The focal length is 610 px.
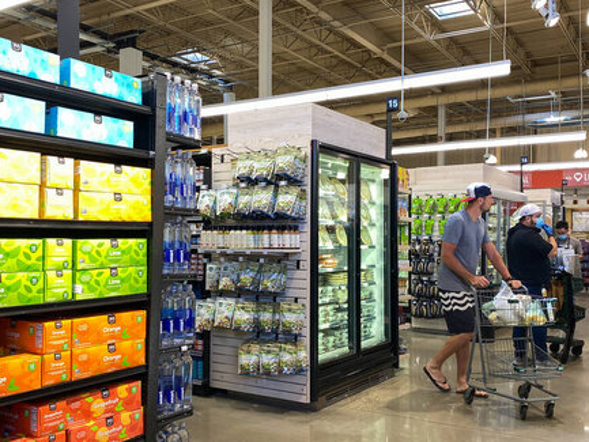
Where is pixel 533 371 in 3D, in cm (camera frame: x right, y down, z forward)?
(205, 129, 520)

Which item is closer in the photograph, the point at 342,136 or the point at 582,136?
the point at 342,136

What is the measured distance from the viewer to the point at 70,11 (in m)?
3.26

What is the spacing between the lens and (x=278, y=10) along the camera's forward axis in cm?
1253

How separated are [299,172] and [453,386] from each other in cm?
274

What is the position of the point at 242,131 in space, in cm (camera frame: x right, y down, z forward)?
(-51, -88, 602)

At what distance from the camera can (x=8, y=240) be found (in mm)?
2645

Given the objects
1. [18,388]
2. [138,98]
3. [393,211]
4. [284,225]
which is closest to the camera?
[18,388]

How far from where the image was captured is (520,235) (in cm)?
655

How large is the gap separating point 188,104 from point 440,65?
14005 mm

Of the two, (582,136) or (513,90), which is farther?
(513,90)

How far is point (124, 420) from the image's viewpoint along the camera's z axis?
3.09 metres

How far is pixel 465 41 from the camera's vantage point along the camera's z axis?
14593 mm

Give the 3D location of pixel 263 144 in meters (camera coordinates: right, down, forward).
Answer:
(-0.28, -0.69, 5.59)

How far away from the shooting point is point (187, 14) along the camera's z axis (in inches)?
502

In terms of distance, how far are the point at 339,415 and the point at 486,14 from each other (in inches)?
386

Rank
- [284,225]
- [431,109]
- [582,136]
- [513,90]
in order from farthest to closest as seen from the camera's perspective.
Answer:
[431,109] > [513,90] > [582,136] > [284,225]

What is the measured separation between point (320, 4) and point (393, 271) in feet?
23.3

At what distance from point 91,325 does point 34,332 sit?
27 cm

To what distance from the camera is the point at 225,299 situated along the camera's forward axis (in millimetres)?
5532

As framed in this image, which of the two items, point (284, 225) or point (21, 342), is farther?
point (284, 225)

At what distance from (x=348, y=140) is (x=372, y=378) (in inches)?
95.3

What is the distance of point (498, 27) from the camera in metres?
13.1
